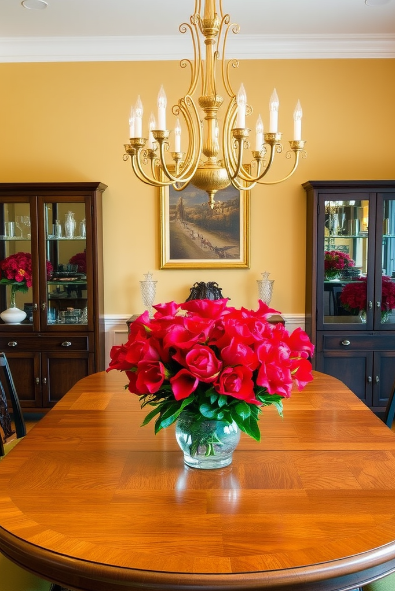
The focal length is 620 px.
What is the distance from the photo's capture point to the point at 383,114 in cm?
495

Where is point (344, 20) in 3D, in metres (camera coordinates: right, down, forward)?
(1.06, -1.98, 4.51)

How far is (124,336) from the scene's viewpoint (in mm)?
5067

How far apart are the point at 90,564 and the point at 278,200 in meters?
4.04

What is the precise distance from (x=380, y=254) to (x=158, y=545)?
12.2ft

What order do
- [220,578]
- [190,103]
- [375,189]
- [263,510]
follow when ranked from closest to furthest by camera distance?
[220,578]
[263,510]
[190,103]
[375,189]

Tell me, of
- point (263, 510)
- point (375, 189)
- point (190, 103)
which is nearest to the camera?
point (263, 510)

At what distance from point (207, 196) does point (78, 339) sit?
1516 mm

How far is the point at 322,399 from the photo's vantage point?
263 cm

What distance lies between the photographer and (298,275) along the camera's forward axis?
5.02 m

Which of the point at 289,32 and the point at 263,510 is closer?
the point at 263,510

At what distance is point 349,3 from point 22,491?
3.85 m

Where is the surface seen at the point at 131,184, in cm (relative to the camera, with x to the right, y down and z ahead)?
(-53, -89, 500)

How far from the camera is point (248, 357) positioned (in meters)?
1.56

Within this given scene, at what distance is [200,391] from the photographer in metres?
1.62

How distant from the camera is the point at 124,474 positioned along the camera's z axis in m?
1.75

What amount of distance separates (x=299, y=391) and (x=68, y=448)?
1.16 m

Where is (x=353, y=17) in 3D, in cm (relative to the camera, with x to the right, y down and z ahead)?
(111, -198, 445)

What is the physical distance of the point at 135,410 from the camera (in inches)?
96.7

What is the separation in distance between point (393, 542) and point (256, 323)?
0.63 m

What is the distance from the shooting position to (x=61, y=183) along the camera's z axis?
4.67 metres

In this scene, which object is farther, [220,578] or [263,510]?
[263,510]

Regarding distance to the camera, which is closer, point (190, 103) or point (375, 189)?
point (190, 103)
